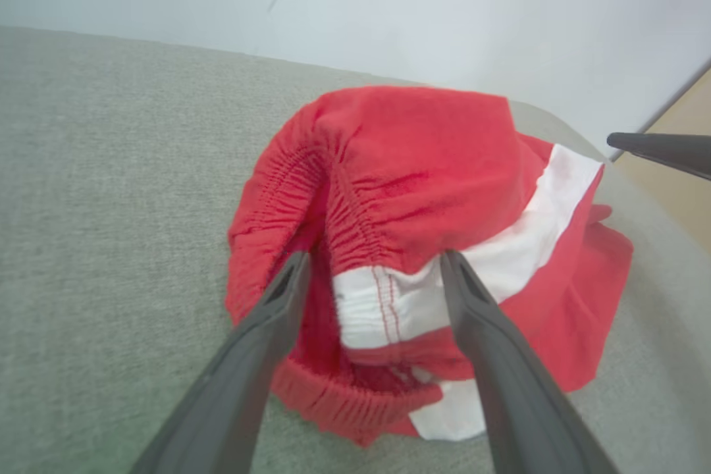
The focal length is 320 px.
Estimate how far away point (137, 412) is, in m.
0.10
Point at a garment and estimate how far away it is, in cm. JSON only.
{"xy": [411, 165], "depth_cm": 10.9}
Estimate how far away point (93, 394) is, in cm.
9.8
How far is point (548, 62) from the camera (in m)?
0.67
